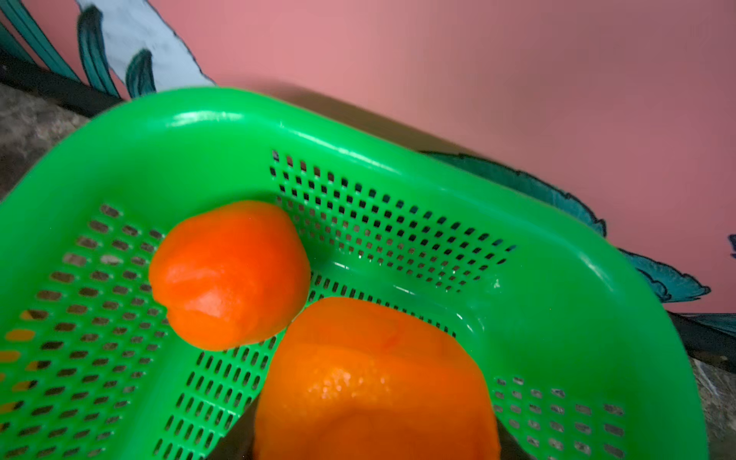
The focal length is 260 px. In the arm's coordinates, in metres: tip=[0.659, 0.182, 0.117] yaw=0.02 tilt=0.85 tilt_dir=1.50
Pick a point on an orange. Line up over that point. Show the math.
Orange: pixel (228, 273)
Spot straight below the gripper: (366, 383)
Offset right in the picture ~ -0.061 m
Offset up in the picture ~ 0.039 m
Picture right, in the arm's axes = (cos(yaw), sin(yaw)) = (cos(0.02), sin(0.02)) = (1.000, 0.020)
Picture up, in the arm's axes = (-sin(yaw), cos(yaw)) = (-0.020, 1.000)
Move = offset right * picture right + offset up * picture up = -0.061 * (1.000, 0.020) + 0.039 * (-0.020, 1.000) = (-0.062, 0.038) m
New position = tip + move = (0.659, 0.182) + (-0.062, 0.038) = (0.597, 0.220) m
Length of the move = sqrt((-0.062)**2 + 0.038**2) = 0.073 m
Lined up before the move (within 0.02 m)? 0.073 >= 0.02, so no
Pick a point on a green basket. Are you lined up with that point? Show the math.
Green basket: pixel (423, 240)
Spot straight below the gripper: (366, 383)
Offset right in the picture ~ 0.035 m
Offset up in the picture ~ 0.064 m
Picture right, in the arm's axes = (cos(yaw), sin(yaw)) = (cos(0.02), sin(0.02)) = (1.000, 0.020)
Picture up, in the arm's axes = (-sin(yaw), cos(yaw)) = (-0.020, 1.000)
Move = offset right * picture right + offset up * picture up = 0.035 * (1.000, 0.020) + 0.064 * (-0.020, 1.000) = (0.034, 0.065) m
New position = tip + move = (0.659, 0.182) + (0.034, 0.065) = (0.693, 0.247) m
Length of the move = sqrt(0.034**2 + 0.065**2) = 0.073 m
Lined up (within 0.02 m)? 0.073 >= 0.02, so no
